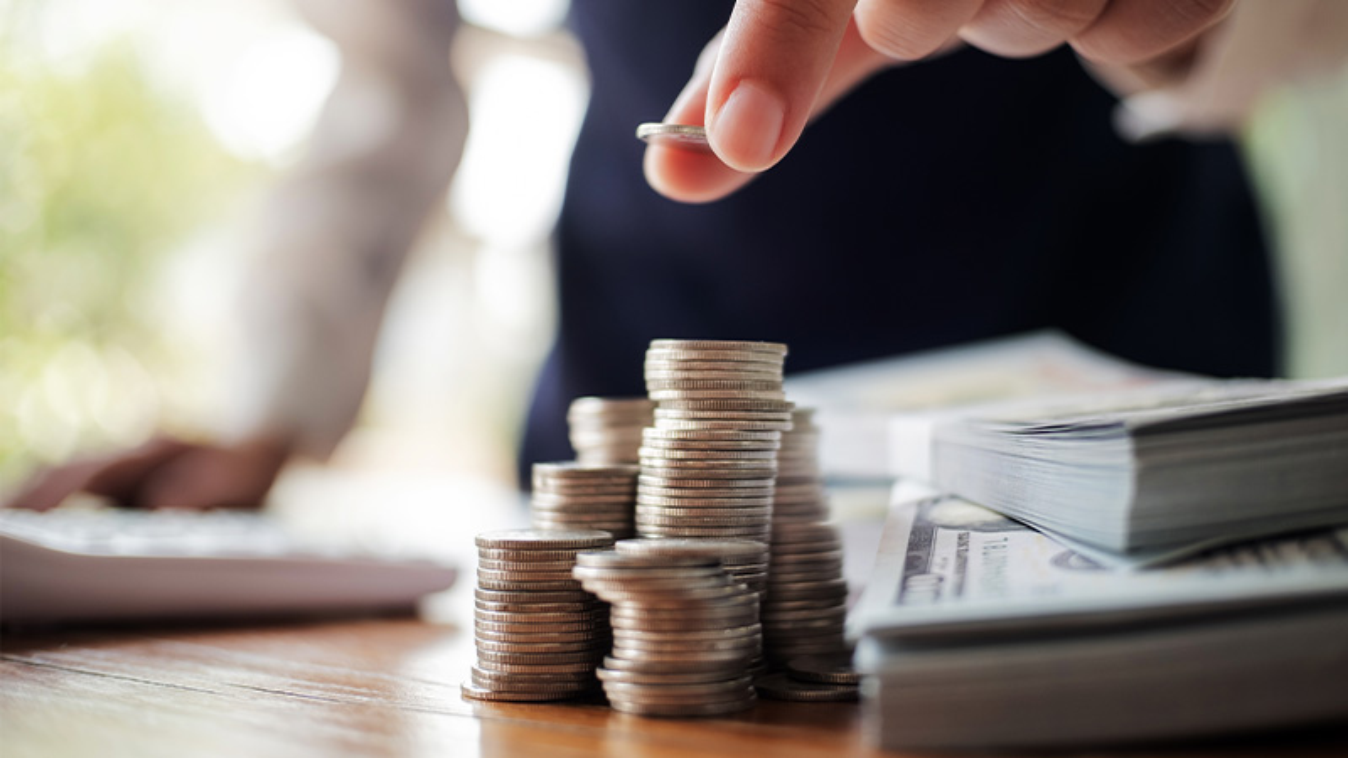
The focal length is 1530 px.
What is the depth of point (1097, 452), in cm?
23.2
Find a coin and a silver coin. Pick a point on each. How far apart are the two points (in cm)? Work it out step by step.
Coin: at (718, 346), depth ≈ 27.5 cm
Silver coin: at (543, 539), depth ≈ 26.1 cm
Offset across the image ≈ 4.5 cm
Depth offset = 27.5 - 26.1 = 1.4 cm
Total distance = √(offset across the image² + depth offset²) = √(4.5² + 1.4²) = 4.7 cm
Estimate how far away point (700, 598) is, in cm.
24.3
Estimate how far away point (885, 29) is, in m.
0.31
